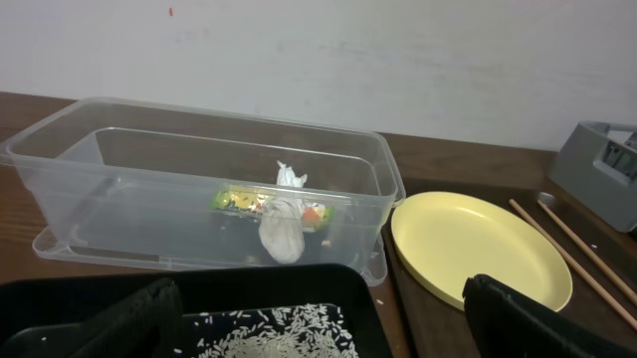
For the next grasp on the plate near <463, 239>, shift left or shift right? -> Should be right.
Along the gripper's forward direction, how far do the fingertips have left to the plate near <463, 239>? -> 237 millimetres from the fingertips.
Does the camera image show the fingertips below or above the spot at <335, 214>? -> In the camera image, the fingertips are below the spot at <335, 214>.
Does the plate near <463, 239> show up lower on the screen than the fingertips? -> No.
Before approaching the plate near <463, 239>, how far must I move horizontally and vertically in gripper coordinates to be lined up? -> It's 167 millimetres to the right and 156 millimetres down in the gripper's frame.
